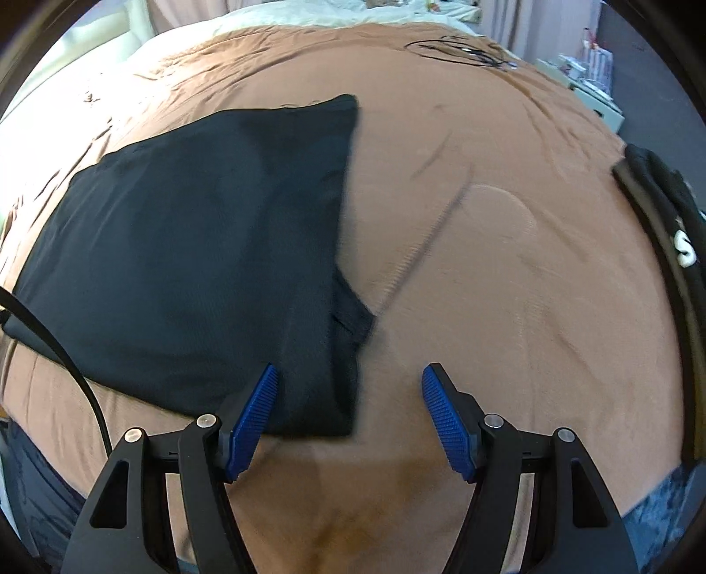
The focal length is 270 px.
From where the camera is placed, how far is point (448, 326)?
0.475 ft

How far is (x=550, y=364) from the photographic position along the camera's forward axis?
0.128m

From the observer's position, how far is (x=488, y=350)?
0.137 metres

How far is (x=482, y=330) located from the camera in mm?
142
